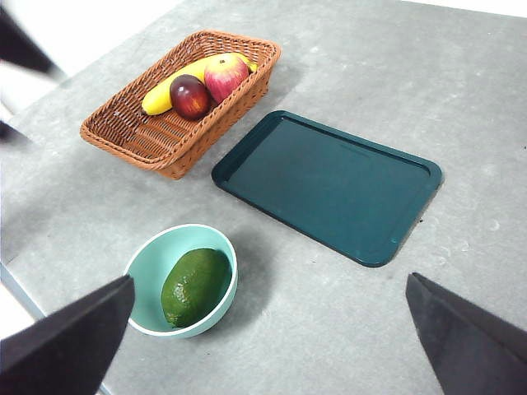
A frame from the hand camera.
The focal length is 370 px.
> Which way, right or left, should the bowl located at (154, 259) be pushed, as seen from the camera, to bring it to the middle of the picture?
right
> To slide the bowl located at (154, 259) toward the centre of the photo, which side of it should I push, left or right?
left
